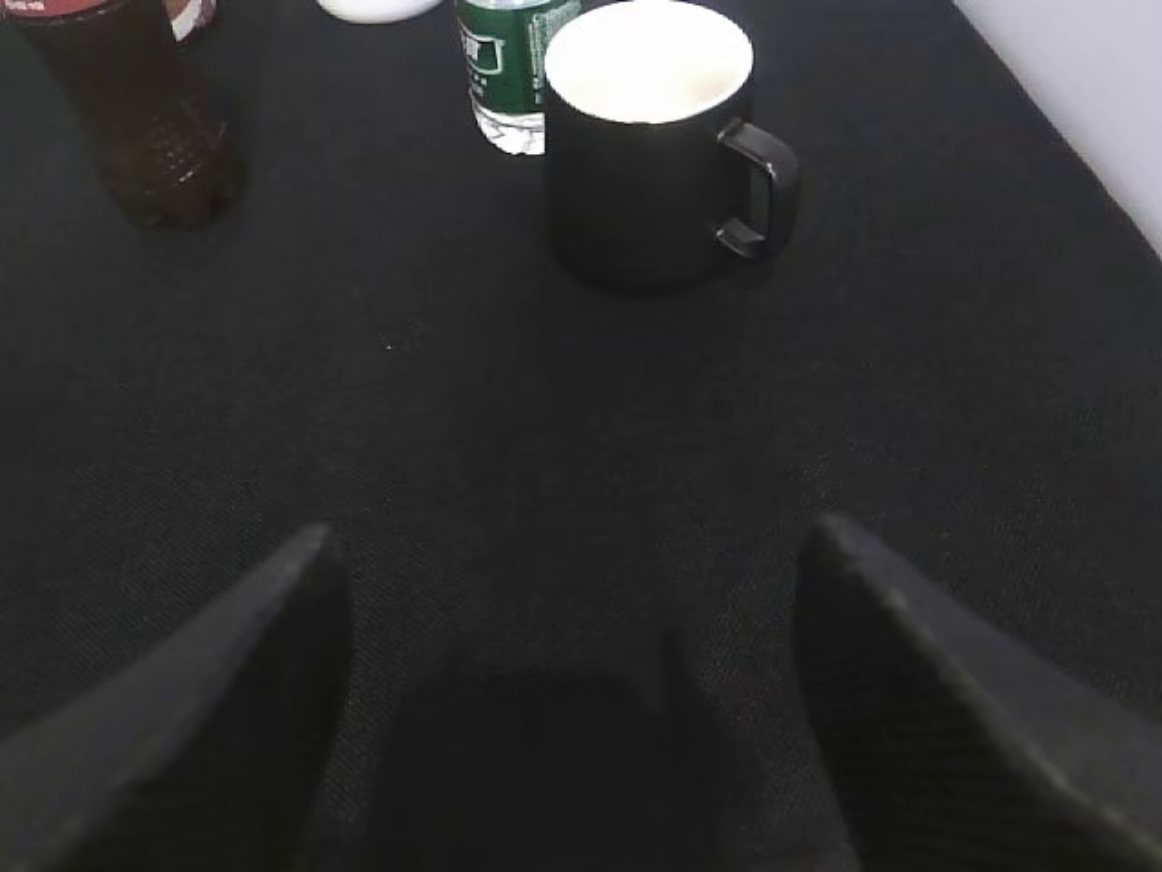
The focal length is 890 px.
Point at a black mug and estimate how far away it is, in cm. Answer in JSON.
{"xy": [654, 144], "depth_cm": 29.1}
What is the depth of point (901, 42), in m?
0.416
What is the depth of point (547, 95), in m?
0.303
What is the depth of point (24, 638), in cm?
27.4
